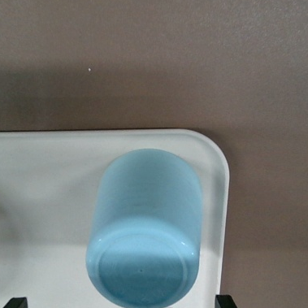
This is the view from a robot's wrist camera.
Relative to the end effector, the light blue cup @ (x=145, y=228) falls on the right.
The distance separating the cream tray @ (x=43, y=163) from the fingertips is 4.5 inches.
